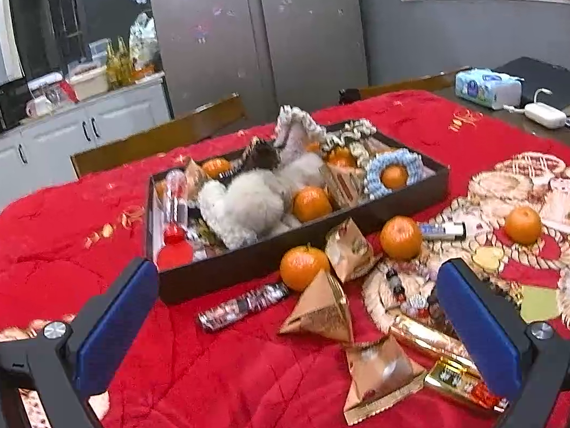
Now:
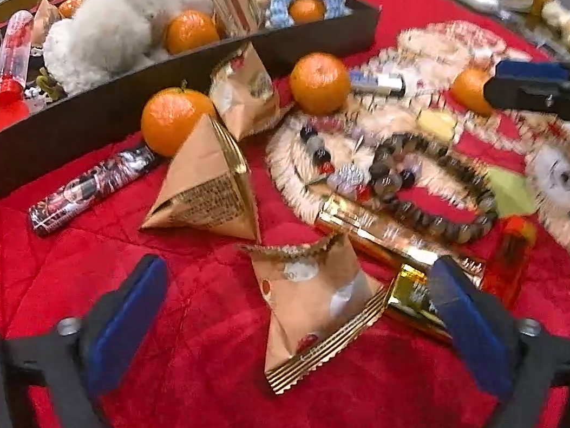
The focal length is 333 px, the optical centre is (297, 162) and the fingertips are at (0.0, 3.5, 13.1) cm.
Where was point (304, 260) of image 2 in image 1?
[371, 348]
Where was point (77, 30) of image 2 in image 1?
[231, 203]
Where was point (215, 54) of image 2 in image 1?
[328, 223]
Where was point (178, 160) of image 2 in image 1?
[306, 294]
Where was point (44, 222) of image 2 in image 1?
[211, 324]
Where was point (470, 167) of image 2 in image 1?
[505, 289]
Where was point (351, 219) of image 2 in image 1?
[411, 330]
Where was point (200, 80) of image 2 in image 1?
[319, 240]
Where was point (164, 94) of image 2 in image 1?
[296, 251]
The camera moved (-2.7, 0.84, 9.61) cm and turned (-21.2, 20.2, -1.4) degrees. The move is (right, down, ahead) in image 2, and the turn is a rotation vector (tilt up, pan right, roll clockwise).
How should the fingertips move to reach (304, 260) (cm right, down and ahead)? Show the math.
In image 1: (371, 348)
Lens distortion: too large to triangulate
Depth by eye: about 10.2 cm
Right of the camera = (x - centre x) * depth / focal length = (304 - 297) * 10.2 / 333 = 0.2 cm
Down from the camera = (y - centre y) * depth / focal length = (260 - 162) * 10.2 / 333 = 3.0 cm
Offset = (right, down, depth) - fingertips = (0.2, 3.0, 10.2) - (0.0, 3.5, 13.1) = (0.2, -0.5, -2.9) cm
Would the fingertips close on that exact spot? maybe
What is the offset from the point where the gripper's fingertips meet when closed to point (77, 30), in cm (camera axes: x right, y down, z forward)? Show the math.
In image 1: (231, 203)
Lens distortion: too large to triangulate
Depth by eye: about 15.1 cm
Right of the camera: about -12.8 cm
Down from the camera: about -7.7 cm
Offset = (right, down, depth) - fingertips = (-12.8, -7.7, 15.1) - (0.0, 3.5, 13.1) = (-12.8, -11.2, 2.0) cm
Would the fingertips close on that exact spot? no
